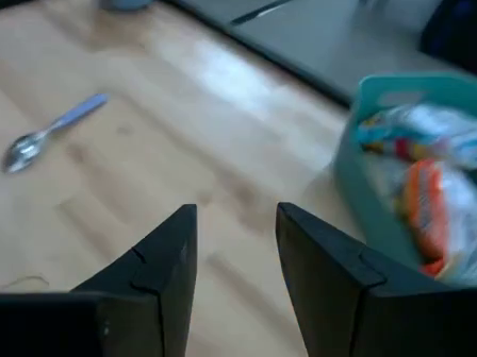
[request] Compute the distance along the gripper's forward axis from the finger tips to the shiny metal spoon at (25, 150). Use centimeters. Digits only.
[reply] 29.4
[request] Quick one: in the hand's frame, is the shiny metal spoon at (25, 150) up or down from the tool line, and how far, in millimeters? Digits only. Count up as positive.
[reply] -72
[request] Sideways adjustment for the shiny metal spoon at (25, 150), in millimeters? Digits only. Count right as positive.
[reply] -231
